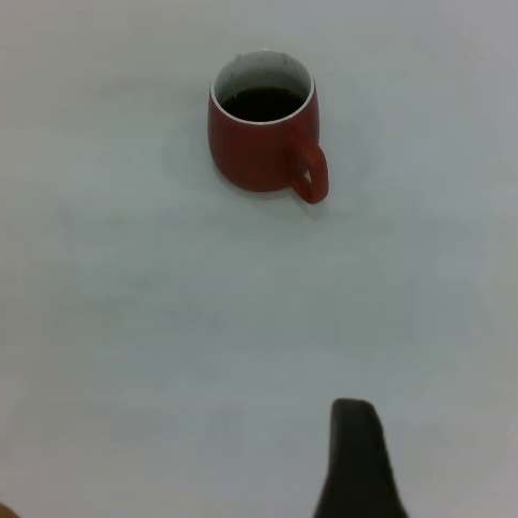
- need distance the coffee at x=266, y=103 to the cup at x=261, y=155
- Approximately 6.3 cm.
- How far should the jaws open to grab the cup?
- Approximately 9.1 cm.
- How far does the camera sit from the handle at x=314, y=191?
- Approximately 52.0 cm.
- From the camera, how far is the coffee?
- Approximately 55.1 cm.
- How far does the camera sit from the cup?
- Approximately 51.4 cm.
